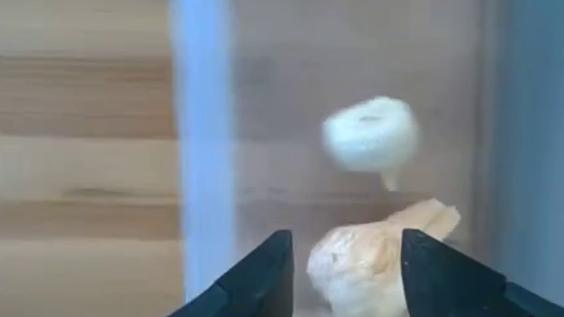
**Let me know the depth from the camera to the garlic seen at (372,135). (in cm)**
I'd estimate 17.5 cm.

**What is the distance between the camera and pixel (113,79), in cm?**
The camera is 18.1 cm from pixel (113,79).

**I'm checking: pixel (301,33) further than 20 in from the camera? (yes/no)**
no

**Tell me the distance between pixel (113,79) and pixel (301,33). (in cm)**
The distance is about 8.1 cm.

